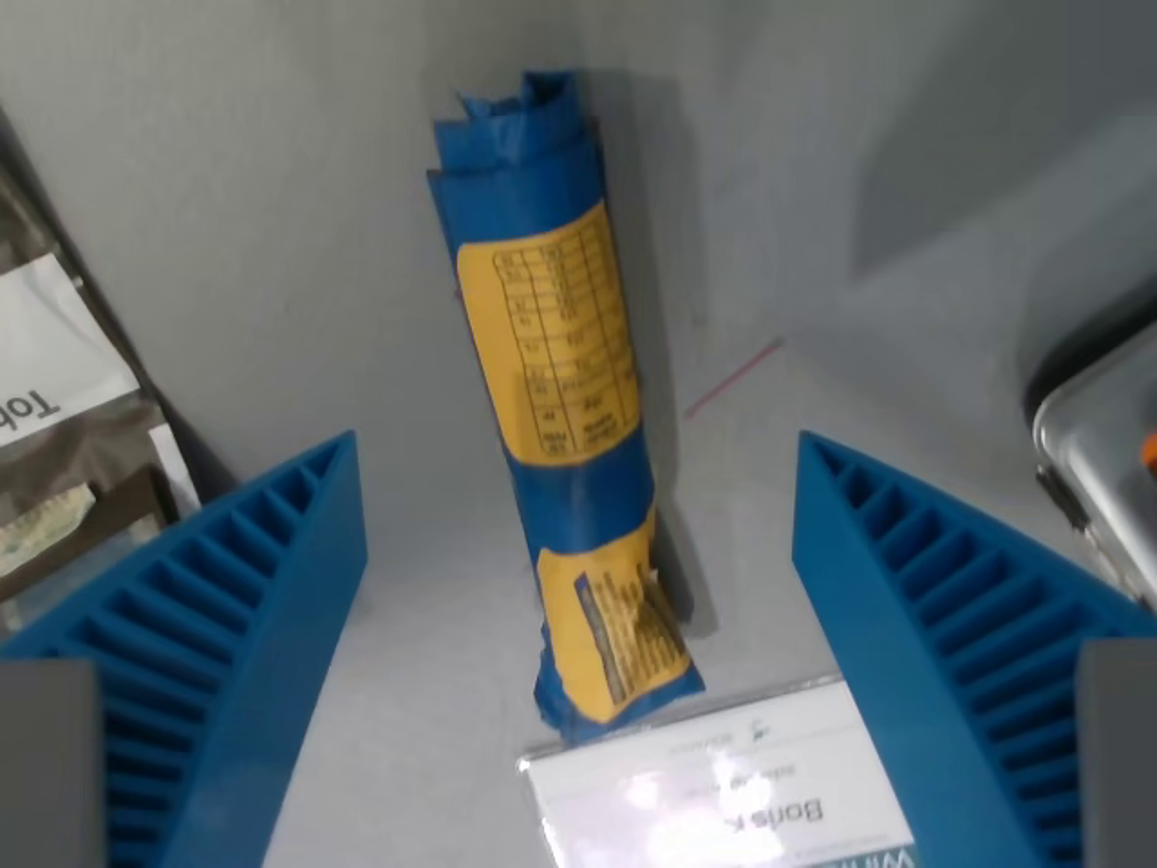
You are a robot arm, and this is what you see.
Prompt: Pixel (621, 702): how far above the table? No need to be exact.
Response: Its height is 29 mm.

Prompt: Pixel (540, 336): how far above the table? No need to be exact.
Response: Its height is 33 mm.

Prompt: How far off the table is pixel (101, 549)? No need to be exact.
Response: It's 18 mm up.

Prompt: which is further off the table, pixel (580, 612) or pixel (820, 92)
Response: It's pixel (580, 612).

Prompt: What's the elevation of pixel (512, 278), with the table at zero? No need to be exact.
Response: Its height is 31 mm.

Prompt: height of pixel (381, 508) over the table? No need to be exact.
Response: Its height is 0 mm.

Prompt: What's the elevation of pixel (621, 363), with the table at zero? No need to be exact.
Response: Its height is 27 mm.

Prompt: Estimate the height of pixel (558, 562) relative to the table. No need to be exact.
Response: It's 31 mm up.

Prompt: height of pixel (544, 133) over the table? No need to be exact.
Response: It's 31 mm up.

